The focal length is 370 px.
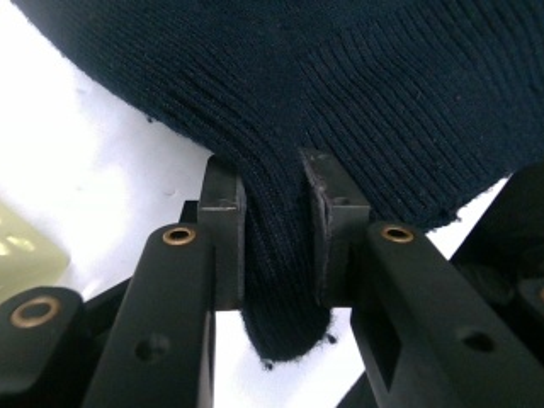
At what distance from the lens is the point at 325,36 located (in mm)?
135

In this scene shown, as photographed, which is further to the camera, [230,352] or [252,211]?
[230,352]

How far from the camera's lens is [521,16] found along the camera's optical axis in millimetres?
132

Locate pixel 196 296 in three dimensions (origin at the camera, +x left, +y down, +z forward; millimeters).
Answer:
(12, 15, 60)

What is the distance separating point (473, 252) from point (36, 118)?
392 mm

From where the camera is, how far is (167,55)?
103 millimetres

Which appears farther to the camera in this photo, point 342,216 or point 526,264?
point 526,264

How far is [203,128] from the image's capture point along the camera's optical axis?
10.0cm

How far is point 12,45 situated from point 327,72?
0.415 ft

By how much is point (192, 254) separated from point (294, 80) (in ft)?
0.251

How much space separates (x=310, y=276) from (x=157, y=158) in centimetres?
8.7

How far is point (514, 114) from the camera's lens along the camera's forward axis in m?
0.131

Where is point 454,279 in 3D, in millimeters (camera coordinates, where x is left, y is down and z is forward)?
(-32, 13, 66)

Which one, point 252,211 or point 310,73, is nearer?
point 252,211

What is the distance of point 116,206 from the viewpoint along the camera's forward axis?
14.9 centimetres

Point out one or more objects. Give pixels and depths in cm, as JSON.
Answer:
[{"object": "knit", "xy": [276, 255], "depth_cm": 9.7}]

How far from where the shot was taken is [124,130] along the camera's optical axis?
149 millimetres

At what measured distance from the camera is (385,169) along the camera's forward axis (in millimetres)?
117
